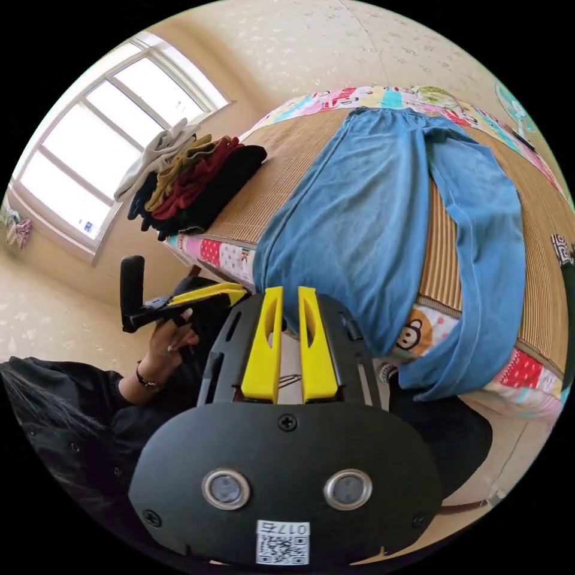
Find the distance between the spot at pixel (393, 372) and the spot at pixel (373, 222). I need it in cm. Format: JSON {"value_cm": 52.4}
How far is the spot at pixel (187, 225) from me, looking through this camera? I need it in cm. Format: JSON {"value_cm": 45.8}
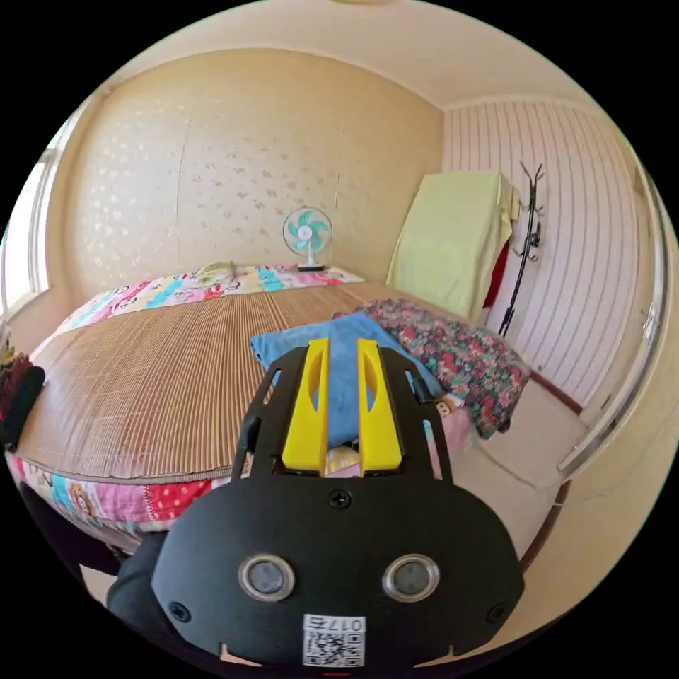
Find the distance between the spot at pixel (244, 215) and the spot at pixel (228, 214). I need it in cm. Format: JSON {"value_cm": 13.5}
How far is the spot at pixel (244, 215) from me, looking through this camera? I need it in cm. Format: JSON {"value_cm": 126.4}
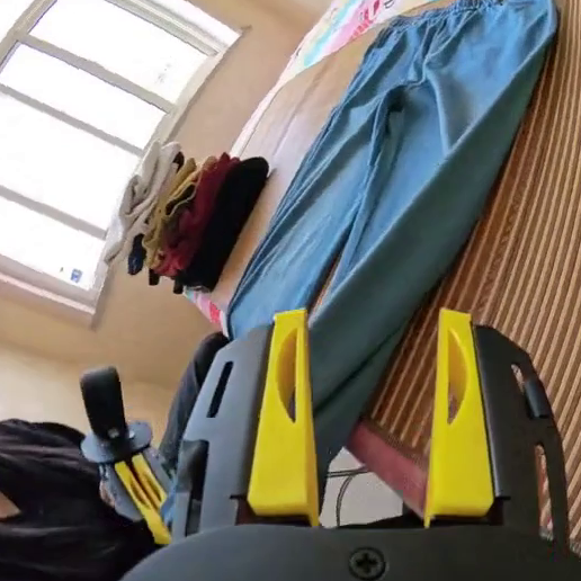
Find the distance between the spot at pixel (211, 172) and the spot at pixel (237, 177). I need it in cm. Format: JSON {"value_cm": 7.0}
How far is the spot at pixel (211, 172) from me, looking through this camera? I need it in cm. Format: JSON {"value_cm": 78.5}
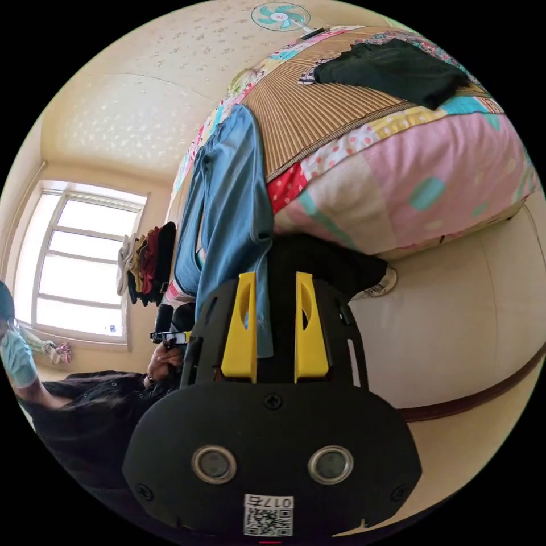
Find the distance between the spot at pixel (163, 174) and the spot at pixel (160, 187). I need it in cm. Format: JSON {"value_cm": 20.9}
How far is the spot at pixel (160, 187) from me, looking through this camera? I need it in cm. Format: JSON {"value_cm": 178.6}
